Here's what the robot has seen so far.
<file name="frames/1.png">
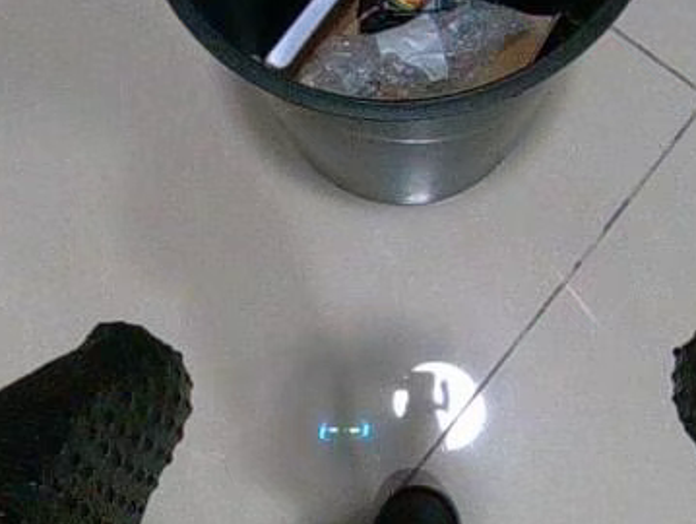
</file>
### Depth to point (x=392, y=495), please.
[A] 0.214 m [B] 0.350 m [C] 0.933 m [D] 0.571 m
D

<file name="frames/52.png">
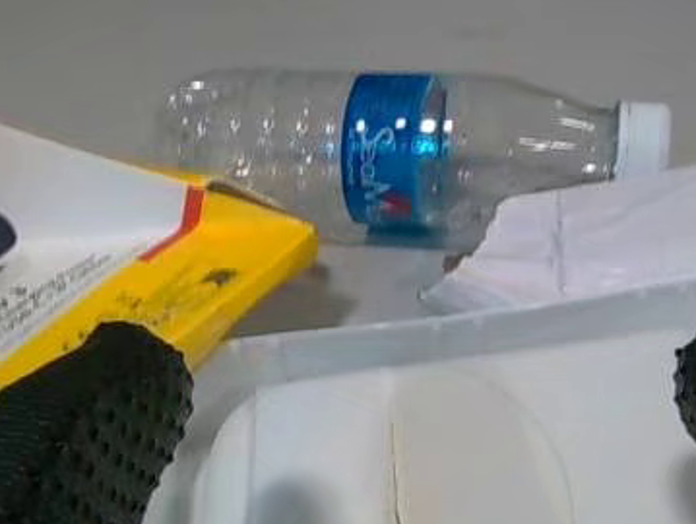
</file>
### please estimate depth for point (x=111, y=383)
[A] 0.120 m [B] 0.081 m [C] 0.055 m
B

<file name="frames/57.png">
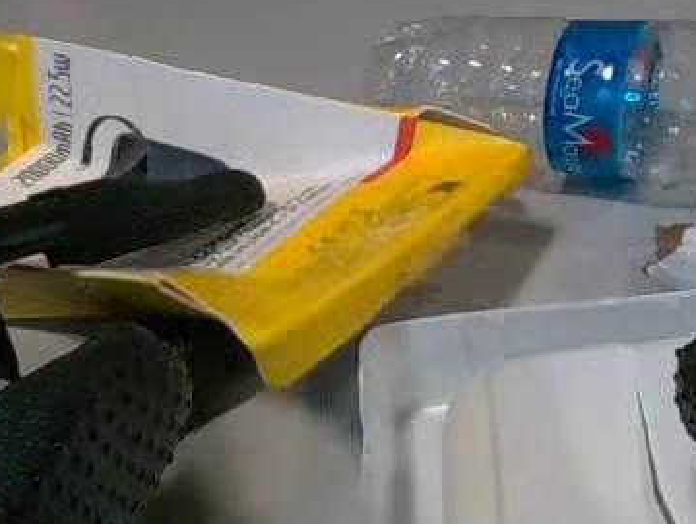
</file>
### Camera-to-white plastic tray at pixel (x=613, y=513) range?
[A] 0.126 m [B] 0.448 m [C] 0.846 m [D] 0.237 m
A

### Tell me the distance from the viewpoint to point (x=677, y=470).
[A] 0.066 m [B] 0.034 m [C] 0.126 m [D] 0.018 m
C

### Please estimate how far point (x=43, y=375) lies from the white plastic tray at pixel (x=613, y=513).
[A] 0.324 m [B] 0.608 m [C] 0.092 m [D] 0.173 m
C

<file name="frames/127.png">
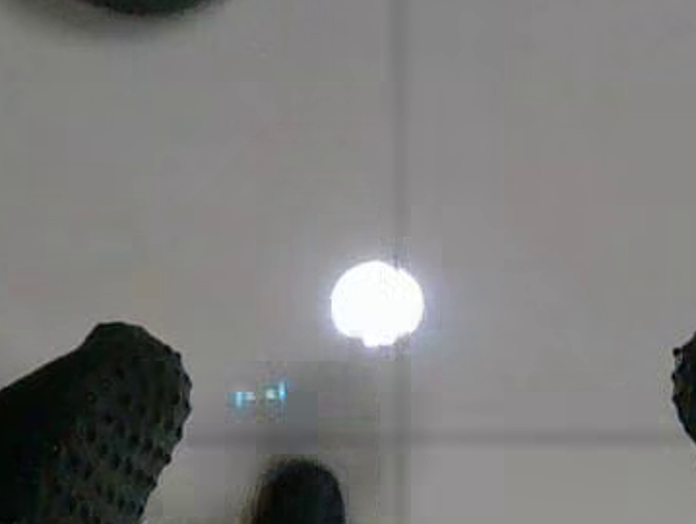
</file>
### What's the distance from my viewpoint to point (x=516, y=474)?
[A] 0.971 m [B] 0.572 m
B

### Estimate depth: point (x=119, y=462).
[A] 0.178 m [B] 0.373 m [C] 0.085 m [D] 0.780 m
C

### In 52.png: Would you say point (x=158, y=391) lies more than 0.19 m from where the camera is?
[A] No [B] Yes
A

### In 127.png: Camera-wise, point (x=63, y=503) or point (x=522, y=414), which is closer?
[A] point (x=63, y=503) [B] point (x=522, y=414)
A

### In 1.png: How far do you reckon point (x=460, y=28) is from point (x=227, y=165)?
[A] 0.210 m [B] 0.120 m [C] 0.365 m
A

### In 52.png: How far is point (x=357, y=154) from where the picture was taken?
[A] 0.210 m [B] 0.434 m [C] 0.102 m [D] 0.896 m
A

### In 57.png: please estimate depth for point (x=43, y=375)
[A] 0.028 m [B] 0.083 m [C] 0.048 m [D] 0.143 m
B

